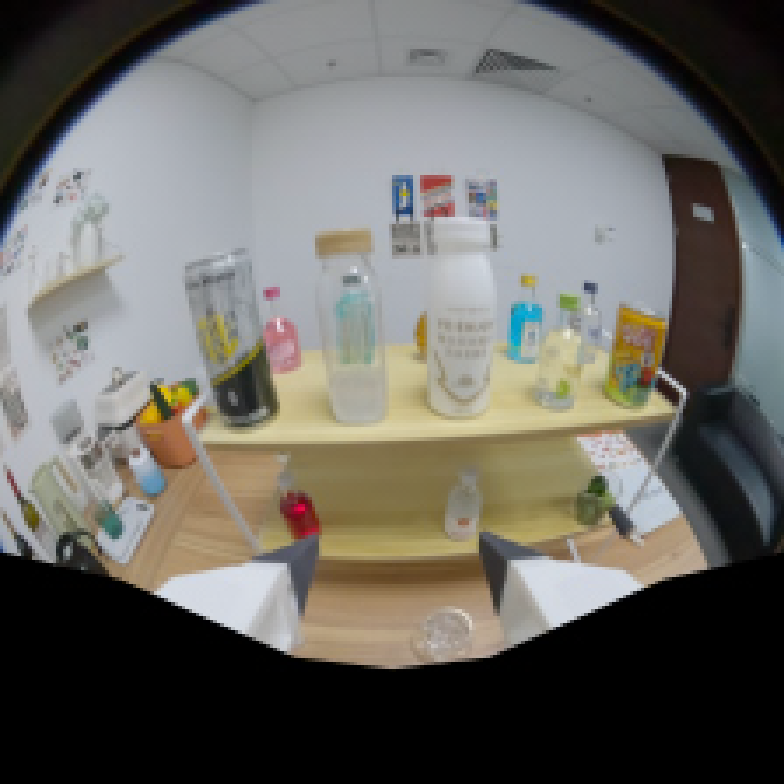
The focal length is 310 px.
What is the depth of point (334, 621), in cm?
35.7
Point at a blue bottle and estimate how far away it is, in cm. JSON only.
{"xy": [526, 320], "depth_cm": 30.0}
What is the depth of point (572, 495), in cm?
35.0
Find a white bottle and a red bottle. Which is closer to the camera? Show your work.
White bottle: at (460, 281), depth ≈ 18.9 cm
Red bottle: at (299, 509), depth ≈ 30.0 cm
Compare the depths: 18.9 < 30.0
Answer: white bottle
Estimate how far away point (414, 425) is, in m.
0.234
